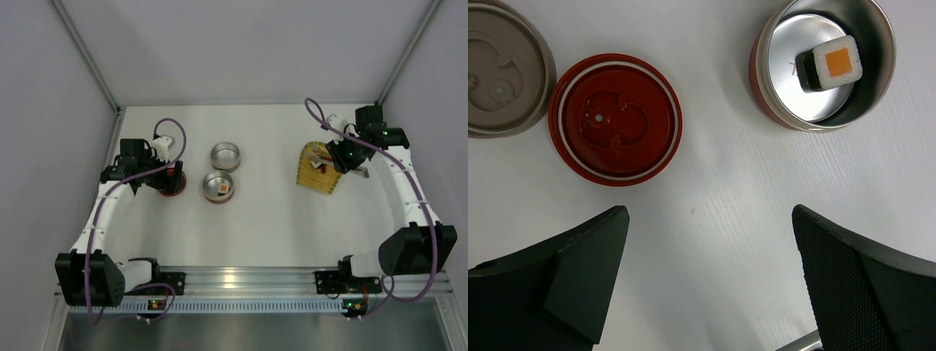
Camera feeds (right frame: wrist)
Q: If the hand keeps moving straight where it points, how far until the fingertips are level with the red lid @ [614, 119] (cm)?
A: 13.0 cm in the pointing direction.
Q: What's the distance between the gripper's fingertips and the round steel tin @ [775, 110] (cm)?
A: About 14.0 cm straight-line.
Q: find the forward offset of the beige-grey lid @ [497, 69] from the fingertips along the gripper's pointing direction
Use cm.
A: Estimated 14.9 cm.
Q: am I lined up on the red lid @ [614, 119] to within 5 cm
A: nope
